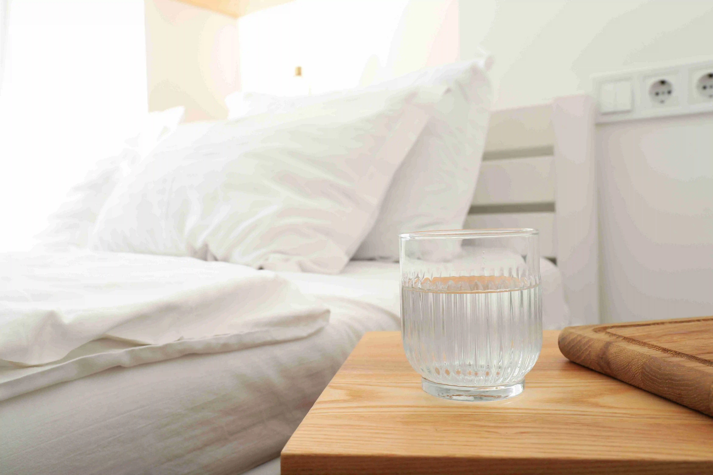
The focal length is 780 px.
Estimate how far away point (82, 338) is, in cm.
48.3
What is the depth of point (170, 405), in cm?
49.9
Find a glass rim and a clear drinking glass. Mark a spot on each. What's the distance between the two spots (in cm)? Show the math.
Glass rim: pixel (471, 233), depth ≈ 43.1 cm
Clear drinking glass: pixel (472, 310), depth ≈ 42.7 cm
Difference in the image plane ≈ 4.2 cm
Depth difference = 43.1 - 42.7 = 0.4 cm
Distance = √(difference in the image plane² + depth difference²) = √(4.2² + 0.4²) = 4.2 cm
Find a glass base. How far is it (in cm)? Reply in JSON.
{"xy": [472, 391], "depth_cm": 43.1}
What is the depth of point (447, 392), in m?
0.434
